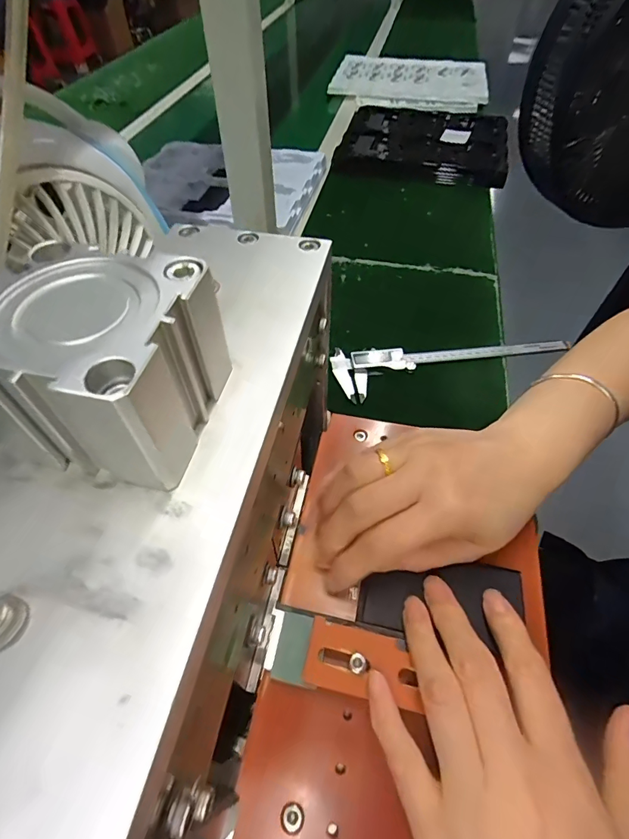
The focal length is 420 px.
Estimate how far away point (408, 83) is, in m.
1.028
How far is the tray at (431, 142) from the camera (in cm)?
85.2
